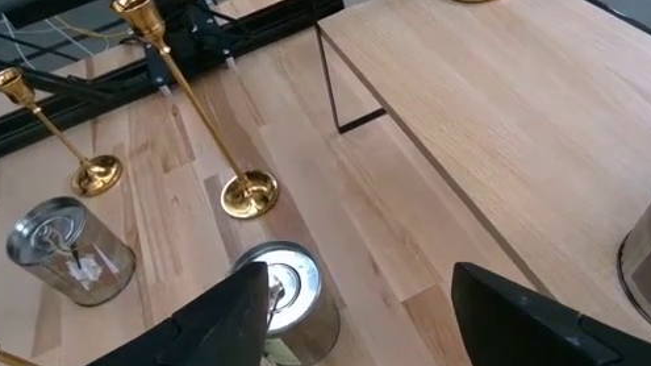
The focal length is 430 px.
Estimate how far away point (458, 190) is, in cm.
27.1
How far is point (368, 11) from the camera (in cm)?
40.1
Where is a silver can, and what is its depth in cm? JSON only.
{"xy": [63, 245], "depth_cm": 37.9}
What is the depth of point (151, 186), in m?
0.529
